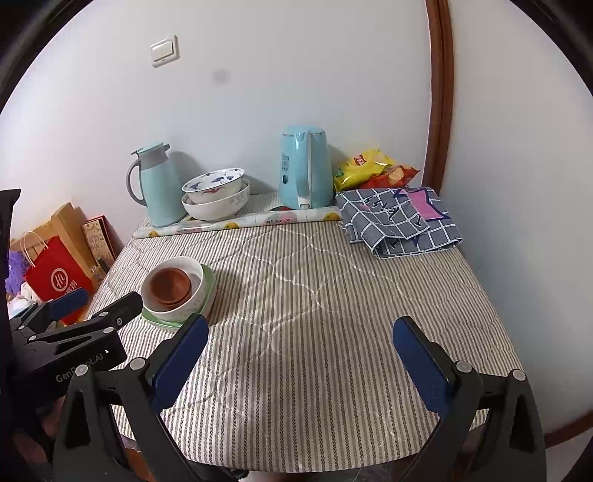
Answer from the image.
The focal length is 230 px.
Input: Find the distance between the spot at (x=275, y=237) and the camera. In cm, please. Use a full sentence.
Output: The picture puts the spot at (x=275, y=237) at a depth of 51.9 centimetres.
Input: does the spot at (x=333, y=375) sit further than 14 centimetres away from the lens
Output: yes
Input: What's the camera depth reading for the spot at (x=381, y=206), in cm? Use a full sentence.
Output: The picture puts the spot at (x=381, y=206) at a depth of 50.0 centimetres.
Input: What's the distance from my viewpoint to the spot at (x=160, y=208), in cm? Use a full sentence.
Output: The range from the camera to the spot at (x=160, y=208) is 56.0 centimetres.
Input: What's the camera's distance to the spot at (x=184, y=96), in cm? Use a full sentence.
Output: The range from the camera to the spot at (x=184, y=96) is 48.8 centimetres.
